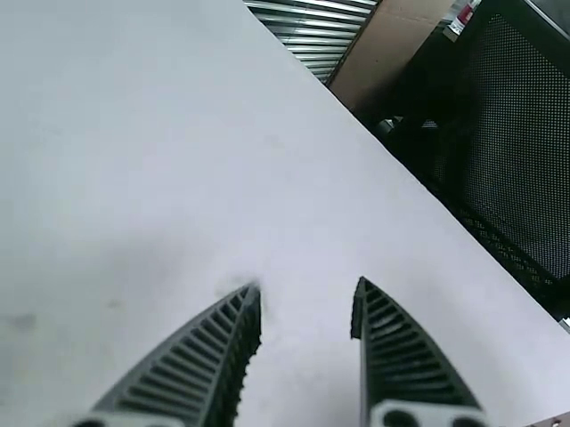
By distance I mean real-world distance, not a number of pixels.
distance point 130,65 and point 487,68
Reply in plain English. Close to 19.8 inches.
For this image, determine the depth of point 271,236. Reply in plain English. Around 11.1 inches.
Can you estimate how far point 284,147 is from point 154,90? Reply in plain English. My estimate is 4.6 inches.
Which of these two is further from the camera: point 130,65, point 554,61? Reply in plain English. Probably point 554,61.
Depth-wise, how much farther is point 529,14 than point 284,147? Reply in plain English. By about 5.8 inches.
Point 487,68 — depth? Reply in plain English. That's 23.1 inches.
